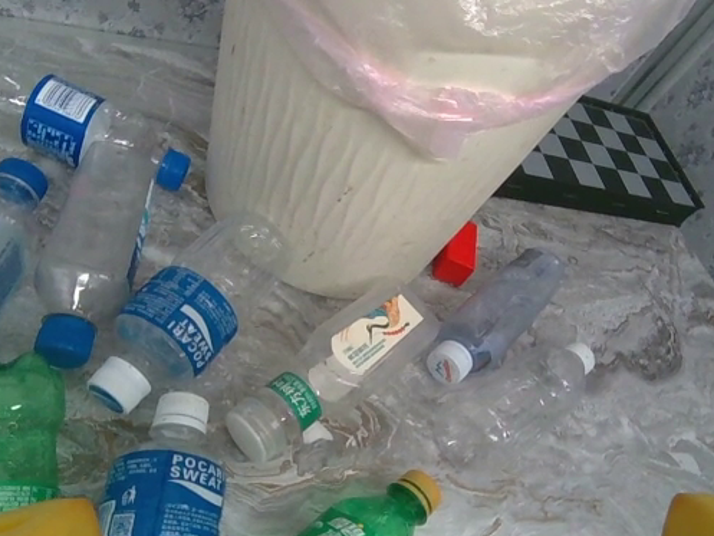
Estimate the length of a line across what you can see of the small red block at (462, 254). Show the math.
Physical span ~ 5.6 cm
Endpoints: (441, 281), (477, 237)
Span in the image = sqrt((477 - 441)**2 + (281 - 237)**2) = 57 px
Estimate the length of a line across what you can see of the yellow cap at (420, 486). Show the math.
Physical span ~ 2.9 cm
Endpoints: (407, 472), (438, 505)
Span in the image = sqrt((438 - 407)**2 + (505 - 472)**2) = 45 px
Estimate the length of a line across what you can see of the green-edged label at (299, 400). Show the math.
Physical span ~ 3.7 cm
Endpoints: (280, 375), (315, 420)
Span in the image = sqrt((315 - 280)**2 + (420 - 375)**2) = 57 px
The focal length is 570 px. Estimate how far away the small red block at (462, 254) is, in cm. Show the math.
Distance = focal length * physical span / span in the image = 570 * 5.6 / 57 = 56.0 cm
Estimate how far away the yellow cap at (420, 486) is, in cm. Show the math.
Distance = focal length * physical span / span in the image = 570 * 2.9 / 45 = 36.7 cm
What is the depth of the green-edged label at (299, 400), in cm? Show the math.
Distance = focal length * physical span / span in the image = 570 * 3.7 / 57 = 37.0 cm
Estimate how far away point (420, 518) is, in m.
0.355
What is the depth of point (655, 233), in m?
0.724
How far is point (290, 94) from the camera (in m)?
0.321
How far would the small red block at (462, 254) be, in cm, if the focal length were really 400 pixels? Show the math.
Distance = focal length * physical span / span in the image = 400 * 5.6 / 57 = 39.3 cm
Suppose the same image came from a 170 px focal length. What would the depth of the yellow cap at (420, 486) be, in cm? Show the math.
Distance = focal length * physical span / span in the image = 170 * 2.9 / 45 = 11.0 cm
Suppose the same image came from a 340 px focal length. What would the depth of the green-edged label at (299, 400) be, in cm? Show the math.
Distance = focal length * physical span / span in the image = 340 * 3.7 / 57 = 22.1 cm
